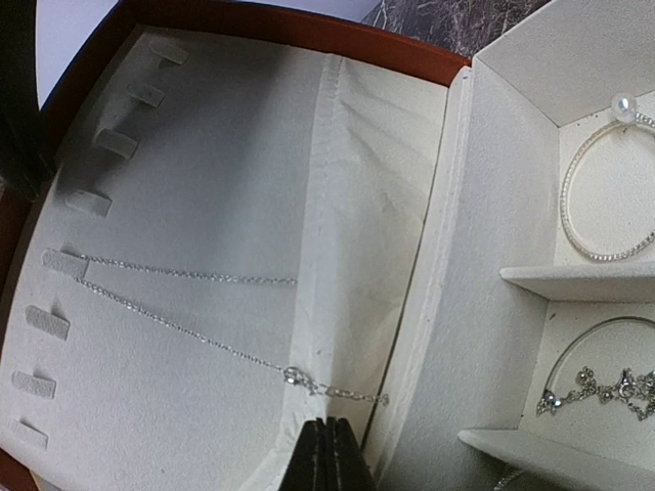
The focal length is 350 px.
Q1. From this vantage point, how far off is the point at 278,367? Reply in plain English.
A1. Its depth is about 4.5 inches.

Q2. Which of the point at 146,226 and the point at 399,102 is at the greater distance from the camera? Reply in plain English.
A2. The point at 399,102 is the farther one.

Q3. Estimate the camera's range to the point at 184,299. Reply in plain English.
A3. The point at 184,299 sits about 4.6 inches away.

